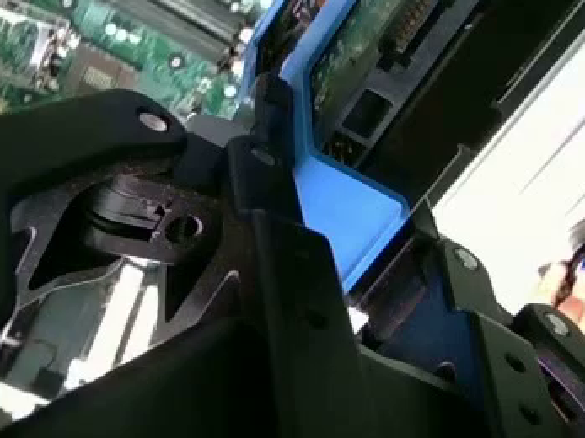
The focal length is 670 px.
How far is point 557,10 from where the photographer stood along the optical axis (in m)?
0.12

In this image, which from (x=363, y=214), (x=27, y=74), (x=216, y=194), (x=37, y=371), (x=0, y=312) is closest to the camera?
(x=0, y=312)

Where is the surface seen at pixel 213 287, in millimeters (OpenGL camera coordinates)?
(-12, -10, -101)

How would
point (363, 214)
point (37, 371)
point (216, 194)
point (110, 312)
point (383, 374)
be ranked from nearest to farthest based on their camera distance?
point (383, 374)
point (216, 194)
point (363, 214)
point (37, 371)
point (110, 312)

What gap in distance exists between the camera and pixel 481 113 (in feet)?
0.44

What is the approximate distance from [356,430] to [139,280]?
17.57 inches

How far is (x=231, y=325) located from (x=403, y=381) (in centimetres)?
2.5

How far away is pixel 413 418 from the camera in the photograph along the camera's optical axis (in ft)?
0.28

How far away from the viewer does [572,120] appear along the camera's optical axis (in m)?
0.45

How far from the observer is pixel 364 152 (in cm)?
14.1

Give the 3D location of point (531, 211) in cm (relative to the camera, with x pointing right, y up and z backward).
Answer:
(17.6, 0.6, -49.3)

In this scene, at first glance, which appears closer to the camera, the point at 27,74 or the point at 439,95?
the point at 439,95

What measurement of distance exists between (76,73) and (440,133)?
0.34 metres

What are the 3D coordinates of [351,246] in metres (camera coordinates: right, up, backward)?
(0.012, -0.006, -0.140)

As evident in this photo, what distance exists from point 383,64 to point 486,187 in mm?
370

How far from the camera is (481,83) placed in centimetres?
13.1

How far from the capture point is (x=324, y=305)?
8.6 centimetres

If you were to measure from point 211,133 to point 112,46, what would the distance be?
32.0 centimetres

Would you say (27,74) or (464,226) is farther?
(464,226)

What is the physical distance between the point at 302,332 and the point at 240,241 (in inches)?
0.87

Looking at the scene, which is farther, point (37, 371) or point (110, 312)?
point (110, 312)

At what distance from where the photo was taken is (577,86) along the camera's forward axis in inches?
17.28

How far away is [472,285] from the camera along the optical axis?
0.12m
